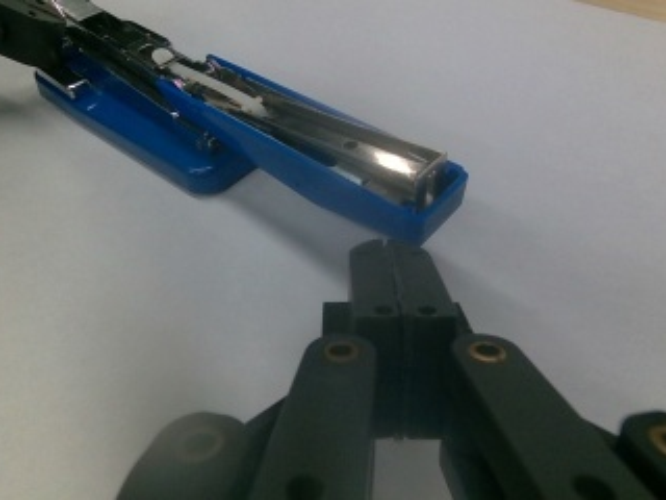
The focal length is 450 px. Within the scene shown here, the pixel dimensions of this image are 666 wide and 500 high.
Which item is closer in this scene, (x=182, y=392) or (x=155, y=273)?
(x=182, y=392)

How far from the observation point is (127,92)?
0.608ft

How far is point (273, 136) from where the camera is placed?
0.141 meters

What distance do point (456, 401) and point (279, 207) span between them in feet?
0.363

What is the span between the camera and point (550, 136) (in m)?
0.180

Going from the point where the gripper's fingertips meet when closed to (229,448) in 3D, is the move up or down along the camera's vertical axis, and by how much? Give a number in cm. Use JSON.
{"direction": "down", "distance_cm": 1.7}

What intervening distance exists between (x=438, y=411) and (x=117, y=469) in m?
0.083

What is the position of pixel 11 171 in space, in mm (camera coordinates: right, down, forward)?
(-130, -32, 185)

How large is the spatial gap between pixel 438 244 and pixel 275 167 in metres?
0.058

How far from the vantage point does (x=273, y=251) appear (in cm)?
15.1

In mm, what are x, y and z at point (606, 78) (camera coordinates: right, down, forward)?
(127, -79, 204)

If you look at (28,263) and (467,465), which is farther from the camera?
(28,263)

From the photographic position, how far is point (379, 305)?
3.08 inches

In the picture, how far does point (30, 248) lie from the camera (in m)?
0.158

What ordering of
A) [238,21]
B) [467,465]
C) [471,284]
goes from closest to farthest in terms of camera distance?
1. [467,465]
2. [471,284]
3. [238,21]

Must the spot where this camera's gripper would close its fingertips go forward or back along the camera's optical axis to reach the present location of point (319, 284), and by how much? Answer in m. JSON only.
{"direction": "forward", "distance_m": 0.029}

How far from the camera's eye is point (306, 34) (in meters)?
0.245

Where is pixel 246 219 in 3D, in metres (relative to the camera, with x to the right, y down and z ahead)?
(-0.030, -0.011, 0.160)

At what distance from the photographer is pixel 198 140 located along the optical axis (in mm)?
165

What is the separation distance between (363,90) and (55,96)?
0.139m

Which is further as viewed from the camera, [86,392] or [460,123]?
[460,123]

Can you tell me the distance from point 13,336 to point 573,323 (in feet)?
0.539

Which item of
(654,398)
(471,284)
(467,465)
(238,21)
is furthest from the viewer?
(238,21)

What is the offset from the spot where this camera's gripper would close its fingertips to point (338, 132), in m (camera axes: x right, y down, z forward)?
(-0.010, -0.041, 0.020)

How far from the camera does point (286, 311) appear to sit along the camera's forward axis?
0.446ft

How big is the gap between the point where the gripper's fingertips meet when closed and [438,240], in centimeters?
4.6

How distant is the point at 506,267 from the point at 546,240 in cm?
1.9
